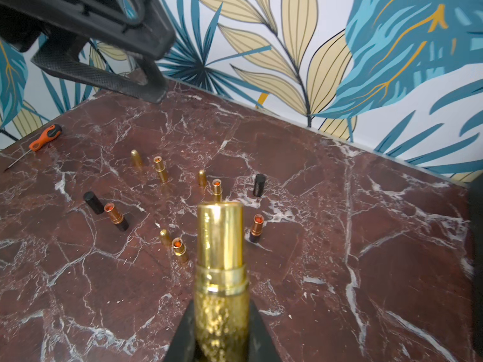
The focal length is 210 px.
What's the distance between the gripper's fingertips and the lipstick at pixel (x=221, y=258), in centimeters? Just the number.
3.8
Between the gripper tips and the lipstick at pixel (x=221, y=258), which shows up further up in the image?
the lipstick at pixel (x=221, y=258)
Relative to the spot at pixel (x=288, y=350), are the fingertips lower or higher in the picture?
higher
